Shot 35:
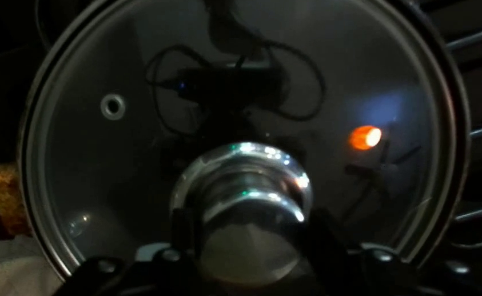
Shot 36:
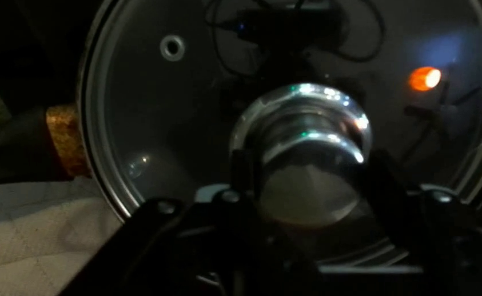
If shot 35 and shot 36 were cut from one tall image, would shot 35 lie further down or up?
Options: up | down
up
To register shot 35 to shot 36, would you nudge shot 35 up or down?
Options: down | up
up
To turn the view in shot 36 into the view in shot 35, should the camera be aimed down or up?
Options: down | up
up
